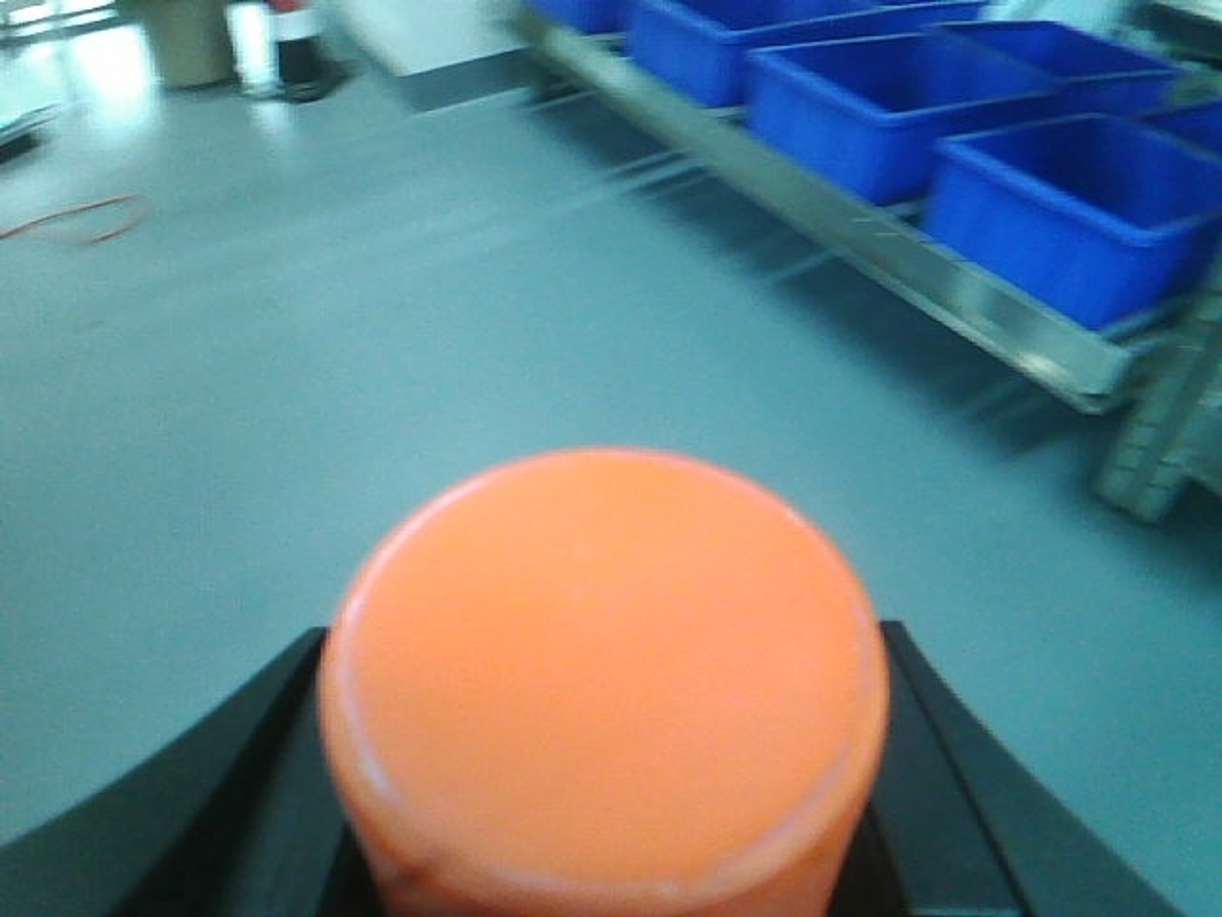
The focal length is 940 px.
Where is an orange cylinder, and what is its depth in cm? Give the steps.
Location: (602, 642)
Edge pixels: (317, 682), (888, 682)
Size in the image = 888 - 317 = 571 px
True size ≈ 5.1 cm
Distance from the camera = focal length * true size / size in the image = 940 * 5.1 / 571 = 8.4 cm
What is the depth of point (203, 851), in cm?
7.9
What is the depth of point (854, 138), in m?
1.74
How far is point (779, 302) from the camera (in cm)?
196.4
